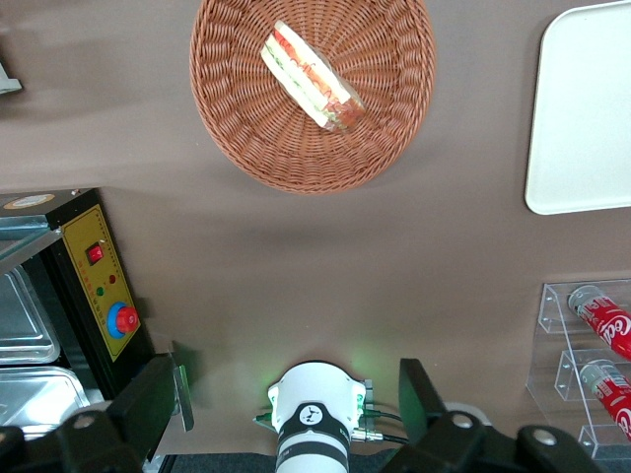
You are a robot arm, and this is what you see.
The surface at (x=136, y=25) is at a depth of 19.3 inches.
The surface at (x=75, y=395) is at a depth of 23.6 inches.
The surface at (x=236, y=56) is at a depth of 19.2 inches.
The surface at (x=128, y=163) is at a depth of 22.4 inches.
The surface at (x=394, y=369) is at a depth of 28.2 inches.
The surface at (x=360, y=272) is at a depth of 24.9 inches.
